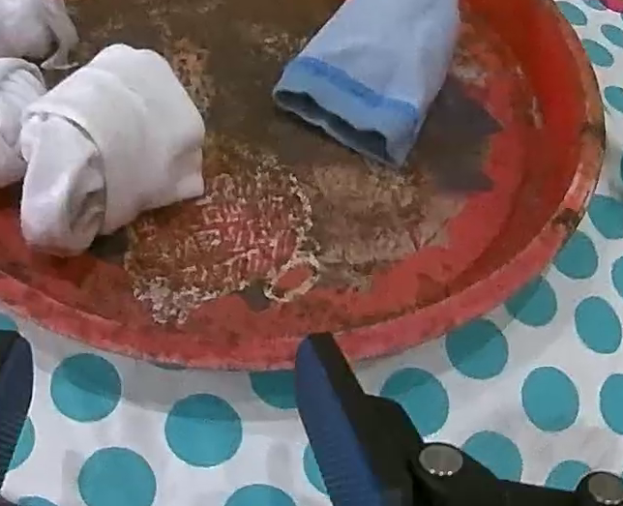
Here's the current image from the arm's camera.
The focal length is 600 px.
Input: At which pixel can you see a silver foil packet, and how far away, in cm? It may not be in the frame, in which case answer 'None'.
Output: None
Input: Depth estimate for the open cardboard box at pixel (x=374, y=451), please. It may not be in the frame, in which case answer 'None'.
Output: None
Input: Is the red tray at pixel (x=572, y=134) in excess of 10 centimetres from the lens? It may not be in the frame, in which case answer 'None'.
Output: Yes
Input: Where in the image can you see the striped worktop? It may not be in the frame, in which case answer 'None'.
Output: None
